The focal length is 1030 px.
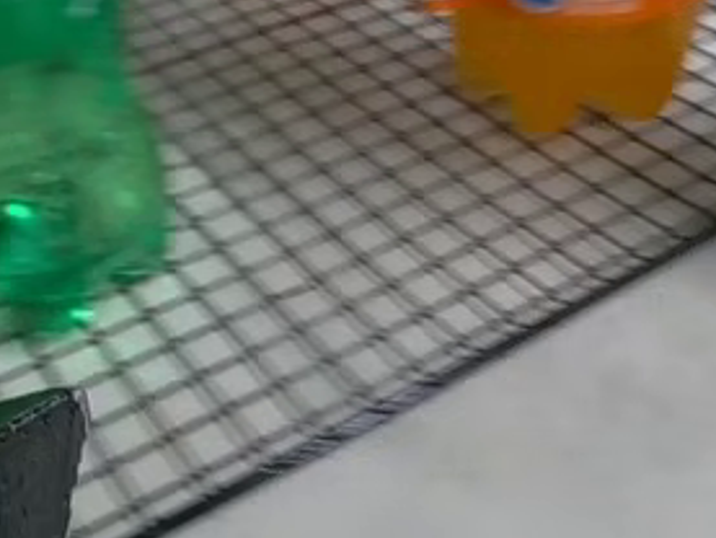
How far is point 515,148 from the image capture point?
272mm

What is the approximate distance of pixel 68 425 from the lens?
97 mm

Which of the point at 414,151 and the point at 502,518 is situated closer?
the point at 502,518

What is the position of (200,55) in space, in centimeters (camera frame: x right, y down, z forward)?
(-4.8, -6.5, 31.7)

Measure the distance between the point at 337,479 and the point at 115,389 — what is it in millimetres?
54

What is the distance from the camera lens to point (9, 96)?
187 millimetres

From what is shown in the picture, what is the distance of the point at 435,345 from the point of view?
0.712 ft

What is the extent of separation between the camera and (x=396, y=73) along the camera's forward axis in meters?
0.304

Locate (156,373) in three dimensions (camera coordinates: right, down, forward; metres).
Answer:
(-0.043, 0.022, 0.215)

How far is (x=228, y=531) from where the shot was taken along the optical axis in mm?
181

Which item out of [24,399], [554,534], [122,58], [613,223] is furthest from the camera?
[613,223]

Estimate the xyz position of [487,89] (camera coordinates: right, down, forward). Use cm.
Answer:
(3.6, -4.9, 28.8)

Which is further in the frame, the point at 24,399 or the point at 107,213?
the point at 107,213

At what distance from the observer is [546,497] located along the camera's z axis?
0.183m

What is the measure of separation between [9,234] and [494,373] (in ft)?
0.337

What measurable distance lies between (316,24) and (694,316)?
0.535 ft

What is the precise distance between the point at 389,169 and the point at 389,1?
93 mm

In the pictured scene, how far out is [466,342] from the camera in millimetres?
217

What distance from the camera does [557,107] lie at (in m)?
0.276

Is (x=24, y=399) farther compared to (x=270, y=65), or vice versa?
(x=270, y=65)

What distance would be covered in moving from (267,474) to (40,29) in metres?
0.090

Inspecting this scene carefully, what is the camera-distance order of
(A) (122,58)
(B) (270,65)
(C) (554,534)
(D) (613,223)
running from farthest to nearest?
1. (B) (270,65)
2. (D) (613,223)
3. (A) (122,58)
4. (C) (554,534)

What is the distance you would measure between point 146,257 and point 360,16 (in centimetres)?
13.4
